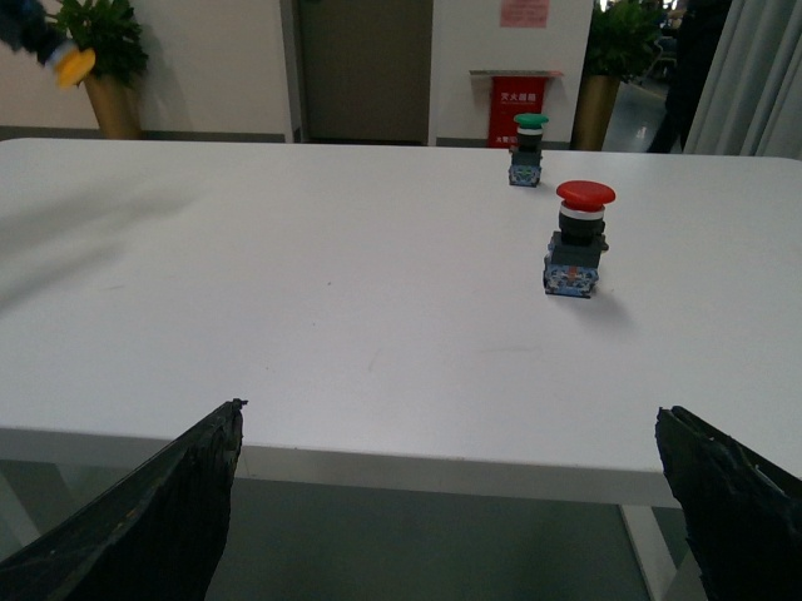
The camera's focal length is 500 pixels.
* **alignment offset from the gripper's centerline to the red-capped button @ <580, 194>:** right: 10.8 cm, down: 3.0 cm
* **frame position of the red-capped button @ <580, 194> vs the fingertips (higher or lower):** higher
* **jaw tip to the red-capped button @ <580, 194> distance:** 26.7 cm
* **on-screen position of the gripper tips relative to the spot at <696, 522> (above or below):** above
